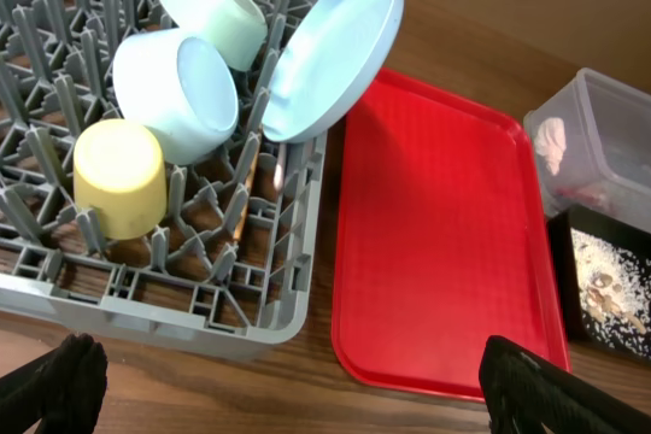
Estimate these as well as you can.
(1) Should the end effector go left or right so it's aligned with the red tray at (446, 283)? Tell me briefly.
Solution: Easy: right.
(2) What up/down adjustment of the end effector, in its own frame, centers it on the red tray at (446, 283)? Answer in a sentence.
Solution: It's 194 mm down in the gripper's frame.
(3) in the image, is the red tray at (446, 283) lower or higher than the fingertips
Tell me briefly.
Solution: The red tray at (446, 283) is higher in the image.
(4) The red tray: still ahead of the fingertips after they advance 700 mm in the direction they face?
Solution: no
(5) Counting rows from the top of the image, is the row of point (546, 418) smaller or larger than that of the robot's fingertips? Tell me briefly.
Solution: The row number is larger for point (546, 418).
